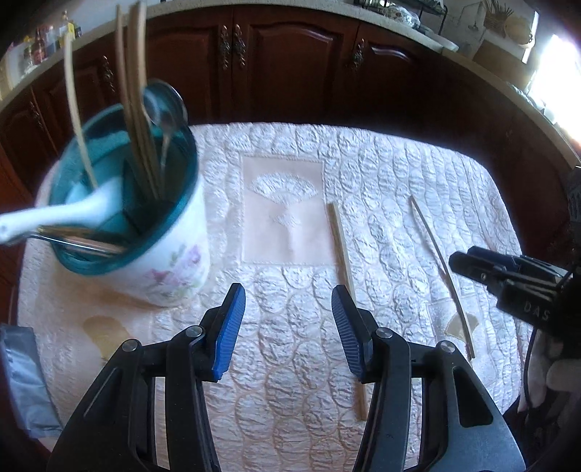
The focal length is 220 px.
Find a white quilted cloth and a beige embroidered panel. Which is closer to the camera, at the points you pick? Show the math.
White quilted cloth: at (297, 381), depth ~ 16.0 cm
Beige embroidered panel: at (283, 210), depth ~ 24.6 cm
Comparison: 16.0 < 24.6
Closer: white quilted cloth
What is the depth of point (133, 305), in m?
0.172
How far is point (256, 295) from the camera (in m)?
0.197
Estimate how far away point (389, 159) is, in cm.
27.5
